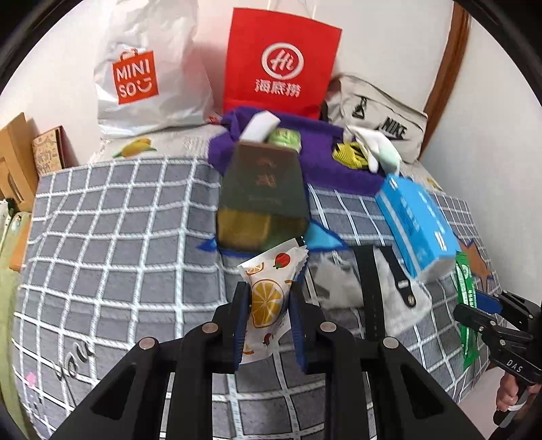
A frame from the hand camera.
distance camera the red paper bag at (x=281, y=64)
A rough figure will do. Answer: roughly 32 cm
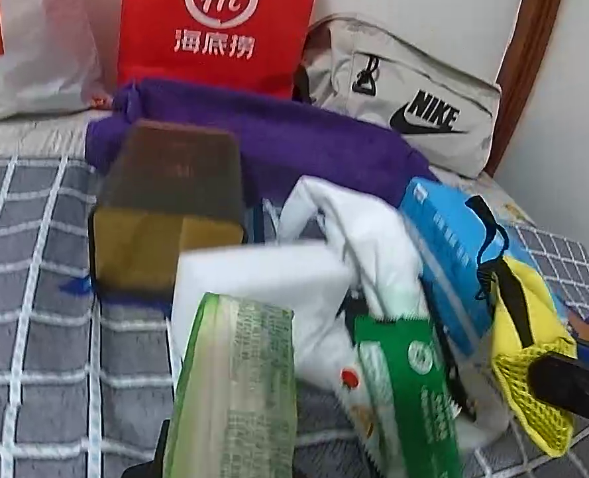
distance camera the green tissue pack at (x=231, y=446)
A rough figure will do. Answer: roughly 6 cm
